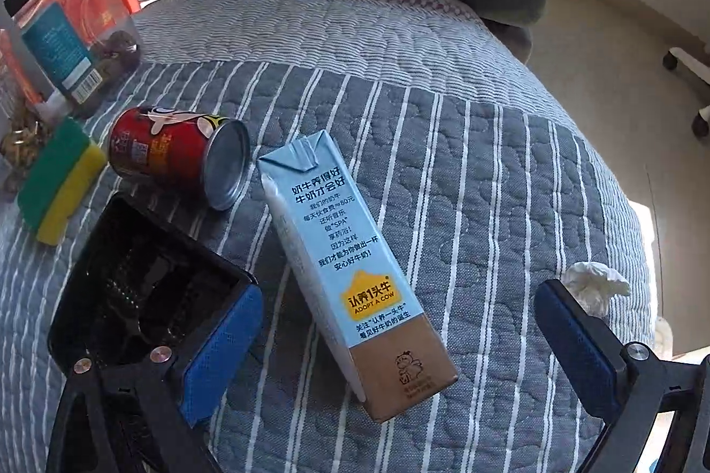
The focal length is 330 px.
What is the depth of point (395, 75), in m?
0.221
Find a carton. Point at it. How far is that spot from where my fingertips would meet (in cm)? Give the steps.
Where the fingertips would meet: pixel (402, 279), depth ~ 12.9 cm
Carton: pixel (388, 350), depth ~ 10.2 cm
Forward = object depth - fingertip depth = 10.2 - 12.9 = -2.7 cm
Right of the fingertips ~ -0.5 cm
Down from the fingertips ~ 1.8 cm
Total distance = sqrt(forward**2 + right**2 + down**2) = sqrt((-2.7)**2 + (-0.5)**2 + 1.8**2) = 3.3 cm
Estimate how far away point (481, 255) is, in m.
0.170
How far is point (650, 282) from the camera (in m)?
0.178
